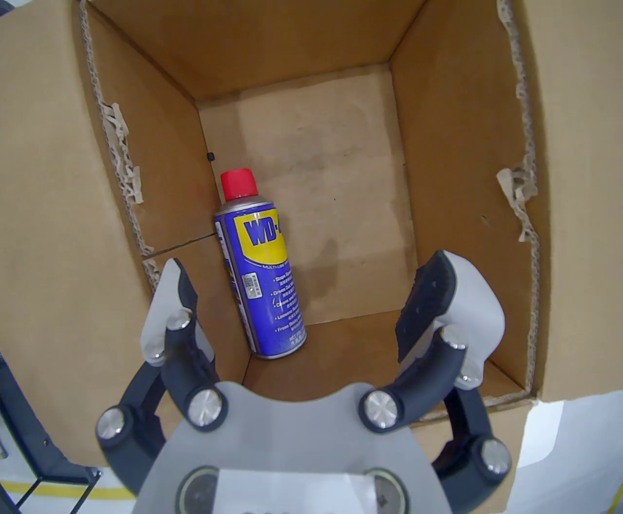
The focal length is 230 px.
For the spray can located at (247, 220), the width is 6 cm.
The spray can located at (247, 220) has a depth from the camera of 21 cm.
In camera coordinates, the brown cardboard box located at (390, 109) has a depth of 25 cm.
